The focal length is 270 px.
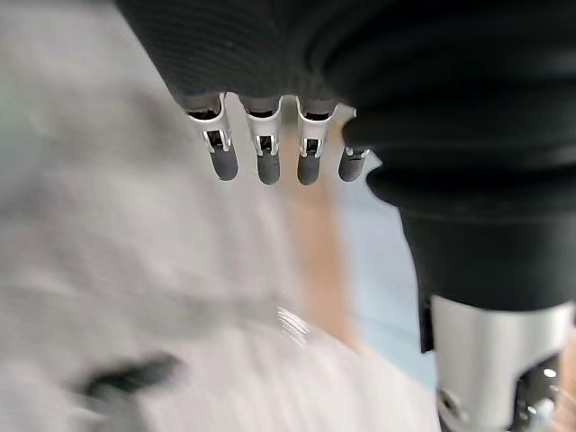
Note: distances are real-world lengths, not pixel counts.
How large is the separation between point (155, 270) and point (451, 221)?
0.58 meters

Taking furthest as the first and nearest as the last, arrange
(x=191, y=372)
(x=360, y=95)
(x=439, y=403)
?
(x=191, y=372) → (x=439, y=403) → (x=360, y=95)

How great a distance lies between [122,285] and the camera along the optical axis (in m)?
0.51

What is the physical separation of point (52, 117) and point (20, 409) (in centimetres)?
48.6

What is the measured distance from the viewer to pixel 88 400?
1.632 feet

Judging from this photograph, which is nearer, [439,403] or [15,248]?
[439,403]

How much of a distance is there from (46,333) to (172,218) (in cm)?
27.7

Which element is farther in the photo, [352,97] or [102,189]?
[102,189]

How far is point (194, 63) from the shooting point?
2.95 inches

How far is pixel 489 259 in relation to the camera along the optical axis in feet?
0.26

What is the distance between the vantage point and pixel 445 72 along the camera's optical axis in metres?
0.05

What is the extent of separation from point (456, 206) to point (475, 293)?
0.04 meters

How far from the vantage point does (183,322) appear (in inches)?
22.84

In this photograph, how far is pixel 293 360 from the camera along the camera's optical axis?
0.77 m

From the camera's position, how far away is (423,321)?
0.09 m

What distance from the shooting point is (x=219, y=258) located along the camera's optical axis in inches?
24.14

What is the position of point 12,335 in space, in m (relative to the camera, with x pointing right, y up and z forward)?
(-0.460, -0.179, 0.435)

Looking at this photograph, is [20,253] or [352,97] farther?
[20,253]

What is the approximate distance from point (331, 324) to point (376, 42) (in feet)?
2.41

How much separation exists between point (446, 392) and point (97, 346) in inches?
23.83

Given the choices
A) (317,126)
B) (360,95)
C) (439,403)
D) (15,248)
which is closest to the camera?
(360,95)

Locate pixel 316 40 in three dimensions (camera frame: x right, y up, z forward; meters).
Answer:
(0.005, 0.042, 0.063)

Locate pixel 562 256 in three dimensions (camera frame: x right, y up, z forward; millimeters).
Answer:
(69, -8, 71)
